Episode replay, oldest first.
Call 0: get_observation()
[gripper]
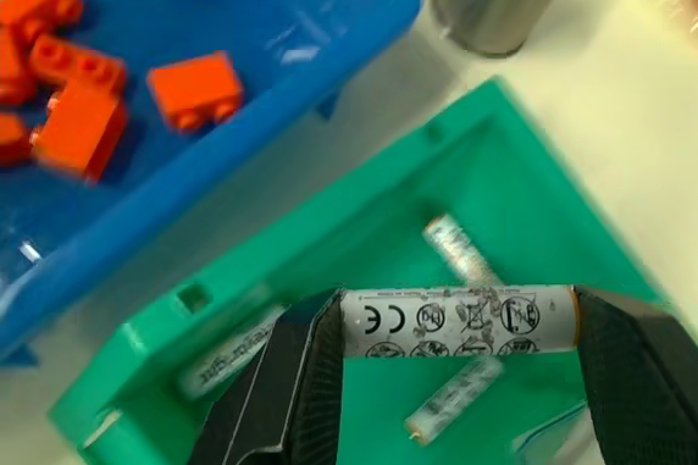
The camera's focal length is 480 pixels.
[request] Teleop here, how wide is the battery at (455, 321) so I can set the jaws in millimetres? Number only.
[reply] 14
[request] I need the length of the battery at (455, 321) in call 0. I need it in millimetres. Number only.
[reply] 48
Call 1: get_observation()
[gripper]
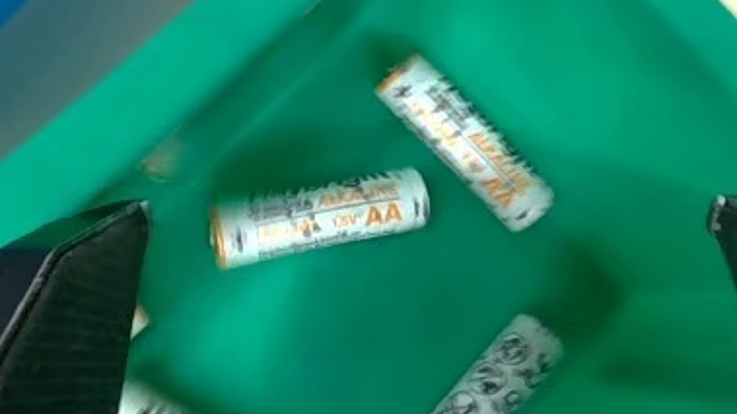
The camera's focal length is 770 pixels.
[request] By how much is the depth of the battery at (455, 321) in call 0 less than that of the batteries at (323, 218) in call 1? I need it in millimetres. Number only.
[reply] 92
